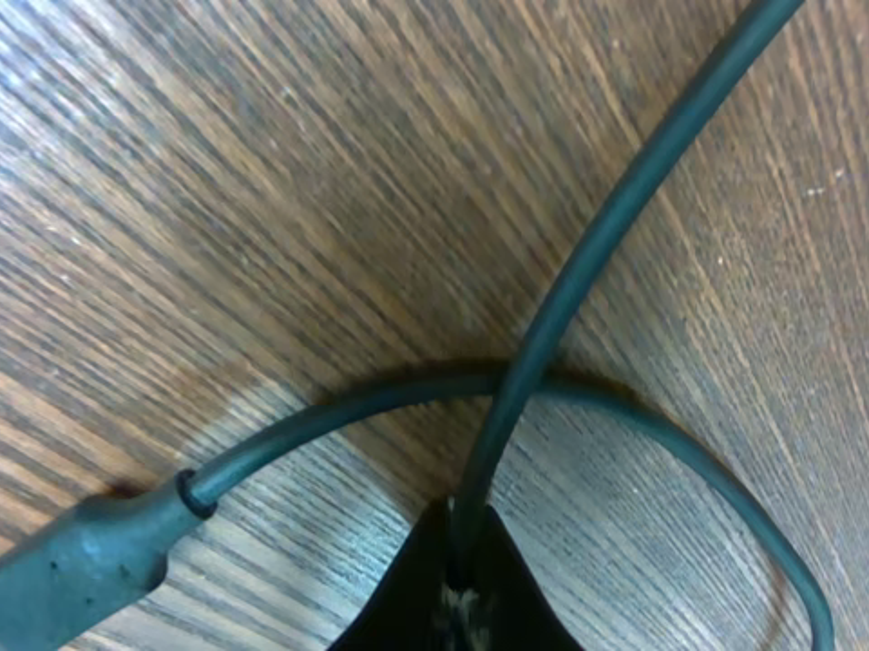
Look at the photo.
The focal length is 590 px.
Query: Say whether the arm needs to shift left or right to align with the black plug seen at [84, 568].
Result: Left
